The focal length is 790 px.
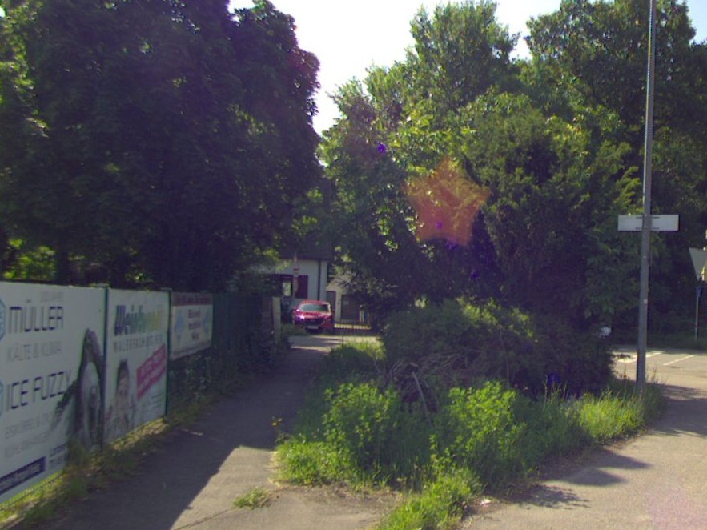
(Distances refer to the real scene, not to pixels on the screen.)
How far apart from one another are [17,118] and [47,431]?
10.8 m

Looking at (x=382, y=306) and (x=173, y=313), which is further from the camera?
(x=382, y=306)

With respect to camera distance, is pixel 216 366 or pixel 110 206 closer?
pixel 216 366

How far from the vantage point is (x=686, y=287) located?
43157mm

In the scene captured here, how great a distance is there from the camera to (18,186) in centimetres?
1549

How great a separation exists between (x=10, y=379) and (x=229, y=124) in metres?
10.9

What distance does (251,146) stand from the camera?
15837 mm

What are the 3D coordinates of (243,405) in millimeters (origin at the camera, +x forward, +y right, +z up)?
(11773, -1517, -1942)

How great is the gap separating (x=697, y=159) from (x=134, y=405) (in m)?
41.2

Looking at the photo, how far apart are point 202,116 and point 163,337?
6.68m

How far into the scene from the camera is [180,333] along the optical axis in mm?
10532

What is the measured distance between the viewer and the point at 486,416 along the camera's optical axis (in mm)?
6617

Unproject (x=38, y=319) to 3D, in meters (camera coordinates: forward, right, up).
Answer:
(6.03, -2.15, -0.37)

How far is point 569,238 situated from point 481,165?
2346mm

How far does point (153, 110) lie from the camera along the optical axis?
15128 millimetres

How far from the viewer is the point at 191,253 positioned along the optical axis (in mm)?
21444

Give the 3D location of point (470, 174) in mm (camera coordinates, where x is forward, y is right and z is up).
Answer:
(13855, 2068, 1538)

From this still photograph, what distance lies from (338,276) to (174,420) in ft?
33.1

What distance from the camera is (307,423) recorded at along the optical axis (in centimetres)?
883

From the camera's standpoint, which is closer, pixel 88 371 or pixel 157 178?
pixel 88 371

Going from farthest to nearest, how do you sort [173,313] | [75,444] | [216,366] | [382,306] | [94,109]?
1. [382,306]
2. [94,109]
3. [216,366]
4. [173,313]
5. [75,444]

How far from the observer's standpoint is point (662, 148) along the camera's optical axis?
149 ft

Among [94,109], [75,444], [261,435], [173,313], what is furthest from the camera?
[94,109]
